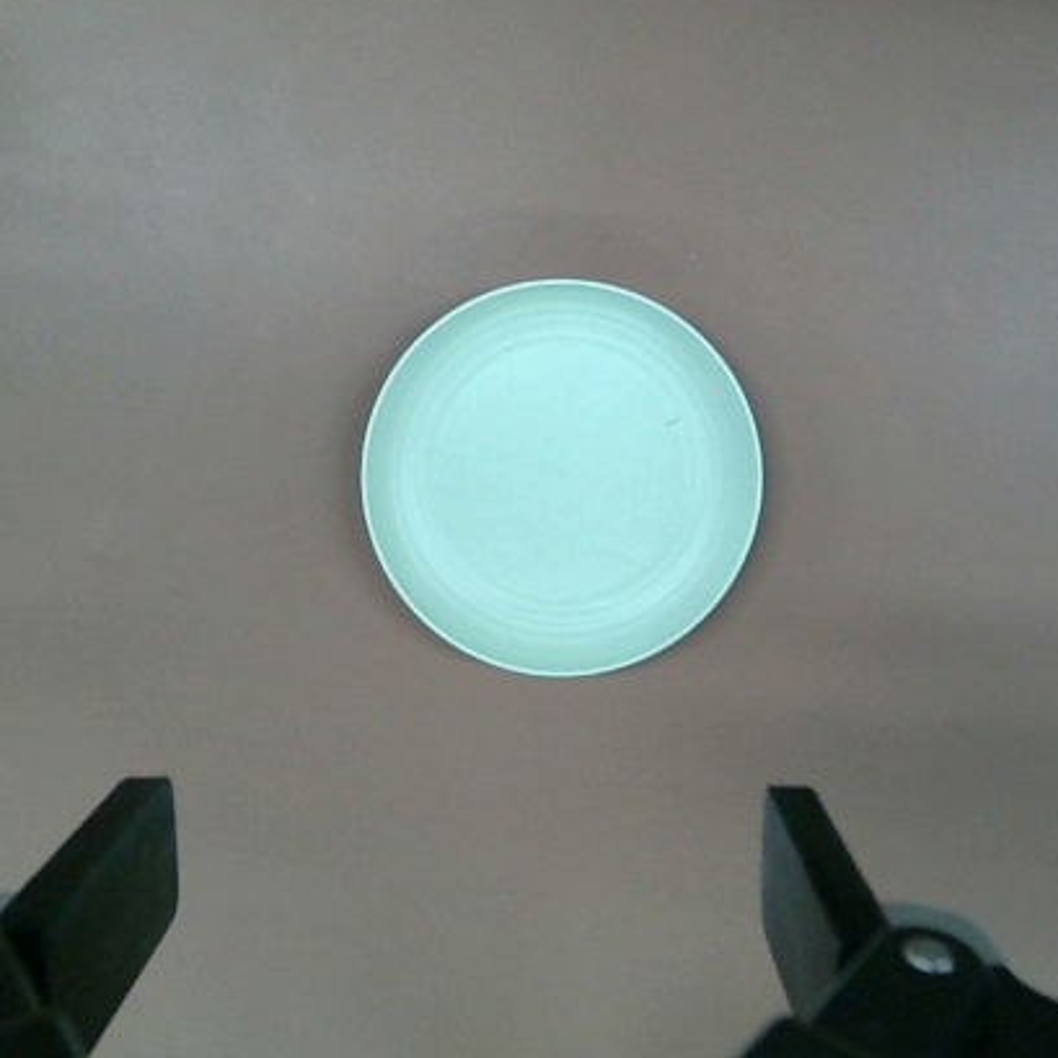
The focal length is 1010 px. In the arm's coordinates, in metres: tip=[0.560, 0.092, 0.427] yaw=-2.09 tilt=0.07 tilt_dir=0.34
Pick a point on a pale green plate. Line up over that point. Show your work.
Pale green plate: at (562, 477)
Spot straight below the gripper: (556, 491)
Error right in the picture: about 0.004 m
Error up in the picture: about 0.008 m
Picture right, in the arm's axes = (cos(yaw), sin(yaw)) = (cos(-2.09), sin(-2.09)) = (-0.496, -0.868)
Picture up, in the arm's axes = (-sin(yaw), cos(yaw)) = (0.868, -0.496)
Move = error right * picture right + error up * picture up = 0.004 * (-0.496, -0.868) + 0.008 * (0.868, -0.496) = (0.005, -0.007) m
Target = tip + move = (0.560, 0.092) + (0.005, -0.007) = (0.565, 0.085) m
Distance to move = sqrt(0.005^2 + (-0.007)^2) = 0.009 m
Lined up already (within 0.02 m)? 0.009 < 0.02, so yes
